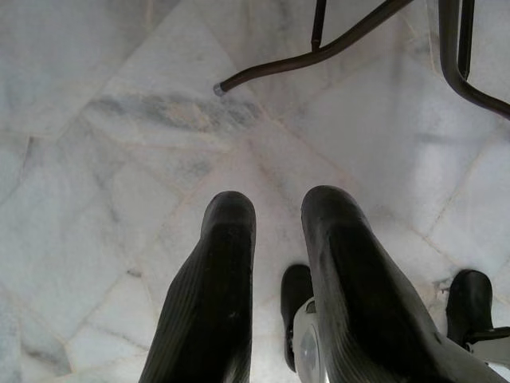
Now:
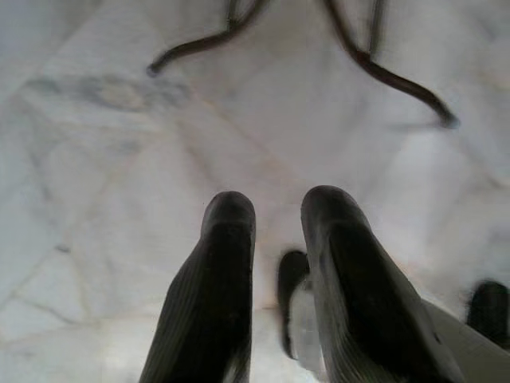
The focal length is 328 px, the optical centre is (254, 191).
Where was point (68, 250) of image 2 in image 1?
[140, 275]
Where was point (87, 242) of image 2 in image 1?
[159, 266]
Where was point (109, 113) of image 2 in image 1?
[176, 133]
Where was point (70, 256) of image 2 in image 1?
[142, 280]
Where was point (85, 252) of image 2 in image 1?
[158, 276]
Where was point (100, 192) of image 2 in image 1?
[172, 214]
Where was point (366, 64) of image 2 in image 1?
[464, 84]
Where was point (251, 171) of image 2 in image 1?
hidden
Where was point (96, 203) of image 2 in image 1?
[168, 225]
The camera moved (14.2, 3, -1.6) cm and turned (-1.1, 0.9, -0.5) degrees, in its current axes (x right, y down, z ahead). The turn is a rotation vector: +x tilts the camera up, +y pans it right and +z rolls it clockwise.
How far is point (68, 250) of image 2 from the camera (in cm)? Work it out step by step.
Same point in image 1: (140, 275)
Lens distortion: small
Corrected for the turn = (140, 275) rotated by (1.1, -0.9, 0.5) degrees = (134, 268)
Parallax in x = 134 − 68 = 66 px
Pixels from centre = 134 − 254 = -120 px
Depth = (focal length × move right − pixels from centre × move ahead) ÷ parallax = (328 × 14.2 − (-120) × (-1.6)) ÷ 66 = (4657.6 − 192) ÷ 66 = 4465.6 ÷ 66 = 67.7 cm
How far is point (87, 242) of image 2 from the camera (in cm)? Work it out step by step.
Same point in image 1: (159, 266)
Lens distortion: small
Corrected for the turn = (159, 266) rotated by (1.1, -0.9, 0.5) degrees = (153, 259)
Parallax in x = 153 − 87 = 66 px
Pixels from centre = 153 − 254 = -101 px
Depth = (focal length × move right − pixels from centre × move ahead) ÷ parallax = (328 × 14.2 − (-101) × (-1.6)) ÷ 66 = (4657.6 − 161.6) ÷ 66 = 4496 ÷ 66 = 68.1 cm
